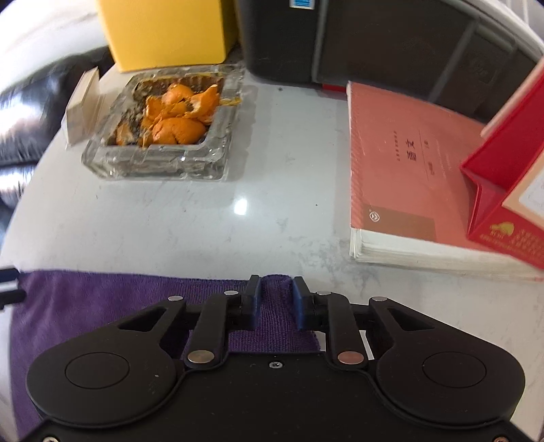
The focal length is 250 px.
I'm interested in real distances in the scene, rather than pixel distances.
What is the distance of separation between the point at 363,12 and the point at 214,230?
0.23 meters

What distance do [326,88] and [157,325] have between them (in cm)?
29.5

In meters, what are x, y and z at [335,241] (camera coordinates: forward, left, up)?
(0.191, -0.047, -0.015)

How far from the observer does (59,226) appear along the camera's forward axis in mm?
190

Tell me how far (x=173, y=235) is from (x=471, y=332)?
26.6 centimetres

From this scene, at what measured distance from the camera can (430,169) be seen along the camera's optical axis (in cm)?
18.6

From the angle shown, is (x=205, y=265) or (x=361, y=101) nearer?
(x=205, y=265)

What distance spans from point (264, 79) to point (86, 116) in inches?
8.87

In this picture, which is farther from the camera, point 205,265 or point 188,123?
point 188,123

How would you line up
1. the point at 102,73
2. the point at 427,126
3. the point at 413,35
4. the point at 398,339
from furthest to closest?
the point at 102,73, the point at 427,126, the point at 413,35, the point at 398,339

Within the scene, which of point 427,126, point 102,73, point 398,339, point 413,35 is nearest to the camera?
point 398,339

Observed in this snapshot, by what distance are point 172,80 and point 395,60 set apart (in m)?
0.24

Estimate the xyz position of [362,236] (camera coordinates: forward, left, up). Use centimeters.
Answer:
(15.6, -5.6, -0.9)

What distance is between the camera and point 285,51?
22.5 centimetres

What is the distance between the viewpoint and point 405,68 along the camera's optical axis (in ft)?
0.66

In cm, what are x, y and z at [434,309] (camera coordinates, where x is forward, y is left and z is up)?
(16.5, -12.7, -7.0)

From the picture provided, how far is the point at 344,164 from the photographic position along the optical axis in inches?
8.82

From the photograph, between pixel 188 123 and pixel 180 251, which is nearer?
pixel 180 251

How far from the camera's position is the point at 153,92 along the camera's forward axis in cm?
24.6

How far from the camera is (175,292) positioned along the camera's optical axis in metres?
0.17

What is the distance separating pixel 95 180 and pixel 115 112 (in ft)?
0.24

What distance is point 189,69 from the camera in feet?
0.78

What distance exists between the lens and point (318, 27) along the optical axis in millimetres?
187
